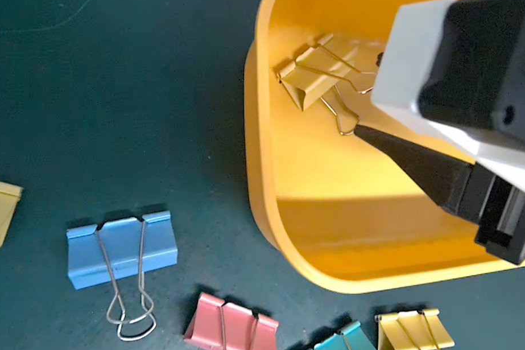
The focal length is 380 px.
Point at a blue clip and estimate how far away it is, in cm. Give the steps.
Pixel: (120, 233)
Edges: (114, 221), (125, 277)
Size in pixels = √((125 − 114)² + (277 − 221)²) = 57 px
Real size ≈ 2.8 cm
Distance from the camera = focal length × real size ÷ size in pixels = 380 × 2.8 ÷ 57 = 18.7 cm
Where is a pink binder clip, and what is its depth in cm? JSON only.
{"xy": [234, 333], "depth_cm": 21.5}
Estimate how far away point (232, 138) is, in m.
0.234
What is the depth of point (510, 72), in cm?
9.5
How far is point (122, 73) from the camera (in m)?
0.213
